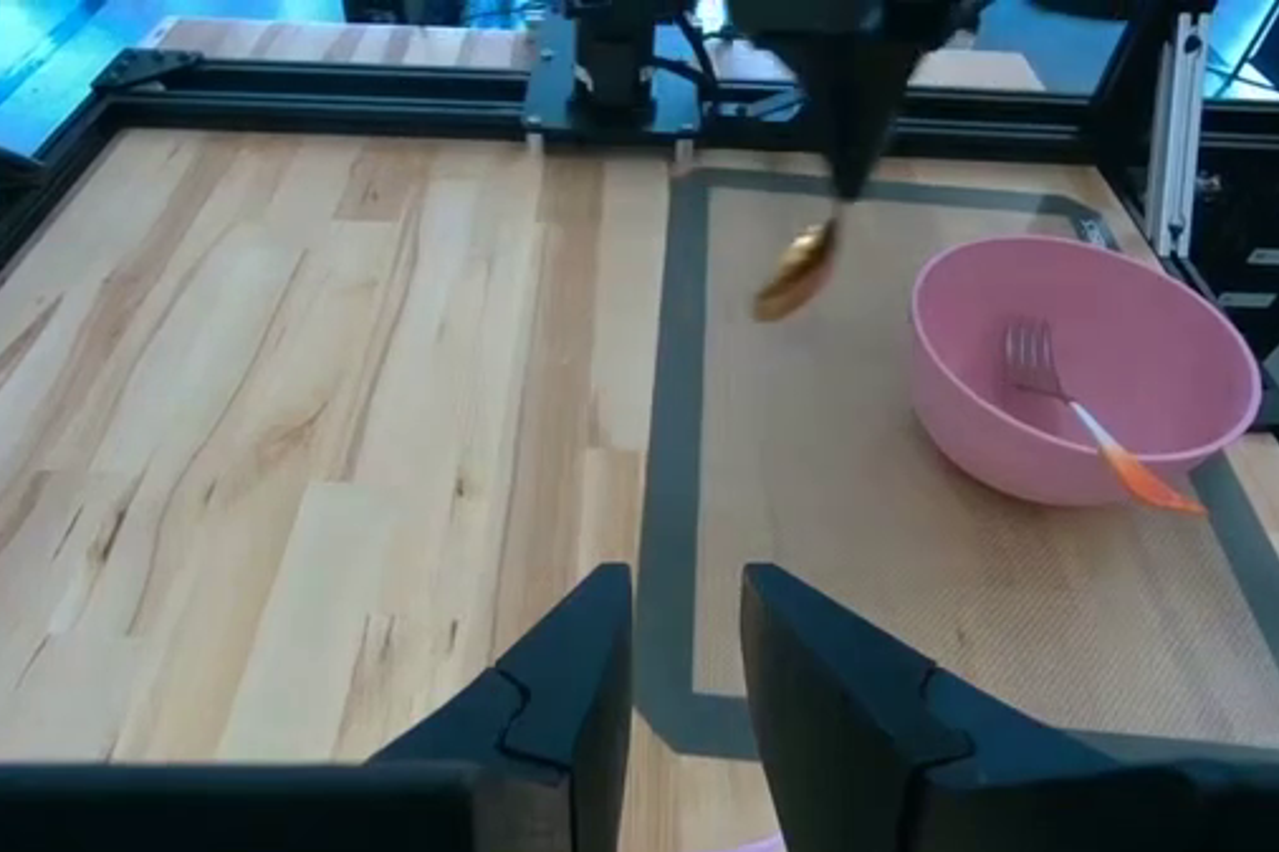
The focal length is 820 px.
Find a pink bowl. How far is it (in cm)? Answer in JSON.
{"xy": [1153, 357], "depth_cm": 40.3}
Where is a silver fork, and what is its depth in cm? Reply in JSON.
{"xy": [1030, 350], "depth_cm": 43.5}
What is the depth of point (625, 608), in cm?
9.3
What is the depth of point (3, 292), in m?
0.48
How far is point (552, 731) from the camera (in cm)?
6.3
